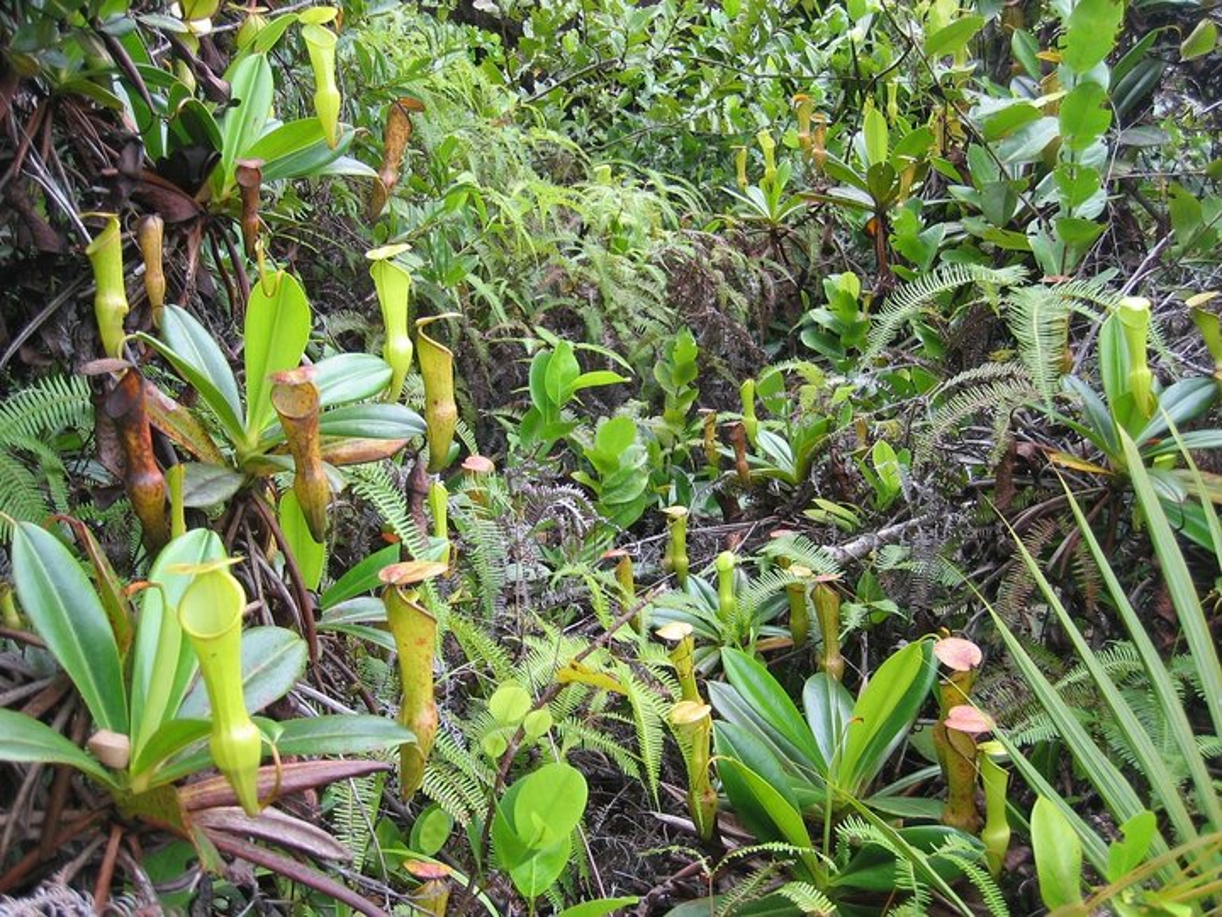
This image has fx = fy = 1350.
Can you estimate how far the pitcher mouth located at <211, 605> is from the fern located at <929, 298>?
around 136.9 centimetres
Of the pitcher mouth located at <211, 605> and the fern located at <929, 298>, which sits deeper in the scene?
the fern
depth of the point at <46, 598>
around 100.5 centimetres
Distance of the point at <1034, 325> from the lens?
around 165.5 centimetres
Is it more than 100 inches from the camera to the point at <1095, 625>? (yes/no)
no
